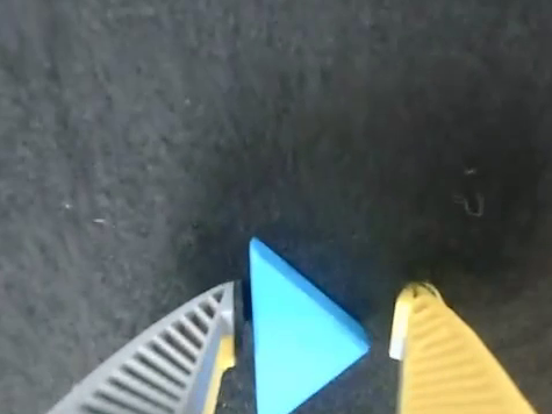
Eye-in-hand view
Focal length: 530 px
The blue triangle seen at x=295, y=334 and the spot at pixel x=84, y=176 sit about 5 centimeters from each other.
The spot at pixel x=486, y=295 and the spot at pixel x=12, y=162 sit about 10 centimeters from each other.
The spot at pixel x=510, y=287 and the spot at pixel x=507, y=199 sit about 2 centimeters from each other.
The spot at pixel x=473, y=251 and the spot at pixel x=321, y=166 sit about 4 centimeters from each other.
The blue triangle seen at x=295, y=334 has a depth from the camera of 11 centimeters.
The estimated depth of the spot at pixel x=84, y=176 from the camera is 10 centimeters.
